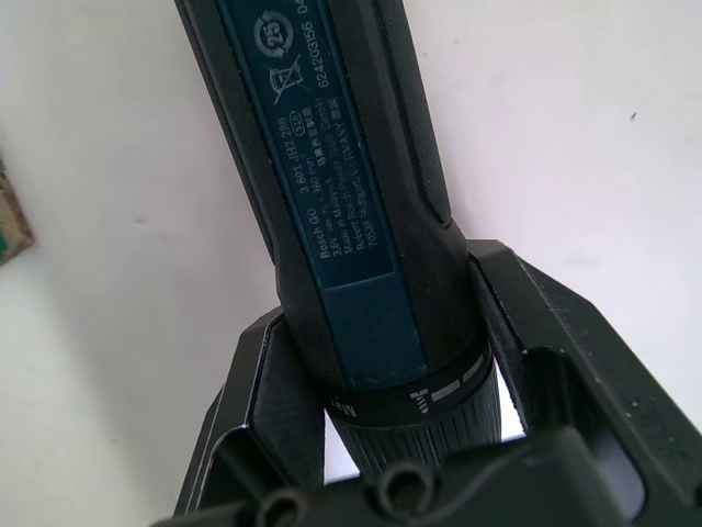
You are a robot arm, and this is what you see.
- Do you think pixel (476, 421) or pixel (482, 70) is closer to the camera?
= pixel (476, 421)
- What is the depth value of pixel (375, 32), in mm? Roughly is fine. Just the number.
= 61
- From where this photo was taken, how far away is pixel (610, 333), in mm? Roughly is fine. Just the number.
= 60
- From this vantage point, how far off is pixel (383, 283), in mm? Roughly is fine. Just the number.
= 69
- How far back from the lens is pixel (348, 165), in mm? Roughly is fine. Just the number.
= 64
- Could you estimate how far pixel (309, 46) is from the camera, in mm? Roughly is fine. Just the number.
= 60
